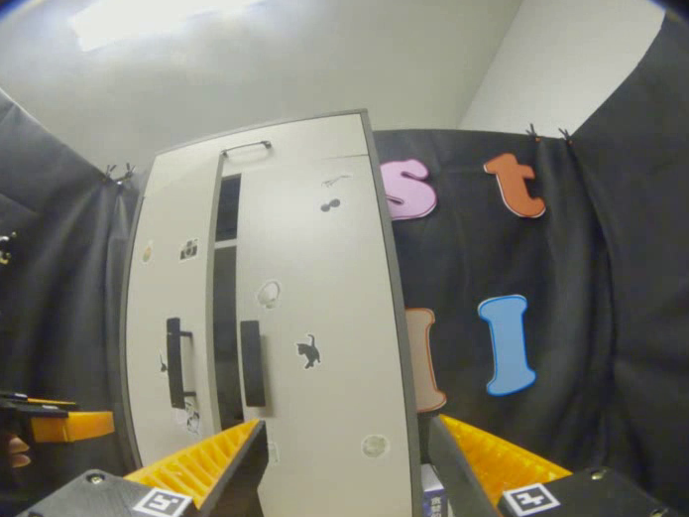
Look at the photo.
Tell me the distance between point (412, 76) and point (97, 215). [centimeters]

209.8

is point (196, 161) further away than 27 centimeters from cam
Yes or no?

Yes.

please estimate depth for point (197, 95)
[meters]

1.643

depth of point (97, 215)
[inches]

33.5

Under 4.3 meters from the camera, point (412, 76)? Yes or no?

Yes.

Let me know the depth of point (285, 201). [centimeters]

58.2

